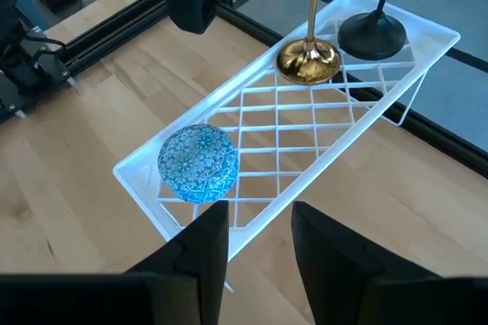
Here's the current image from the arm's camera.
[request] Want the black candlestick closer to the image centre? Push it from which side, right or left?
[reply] right
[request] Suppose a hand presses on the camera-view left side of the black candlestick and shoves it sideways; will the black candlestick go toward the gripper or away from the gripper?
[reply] away from the gripper
